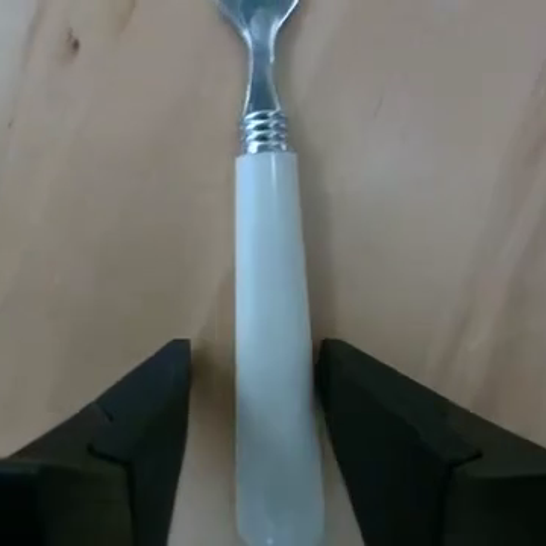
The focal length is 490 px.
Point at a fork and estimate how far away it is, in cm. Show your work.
Location: (278, 442)
Edges: (236, 273), (304, 271)
Apparent size = √((304 - 236)² + (273 - 271)²) = 68 px
Physical size ≈ 1.3 cm
Depth = focal length · physical size / apparent size = 490 · 1.3 / 68 = 9.4 cm
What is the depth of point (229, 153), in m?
0.09
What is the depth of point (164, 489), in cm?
7.5
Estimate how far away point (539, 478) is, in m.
0.05
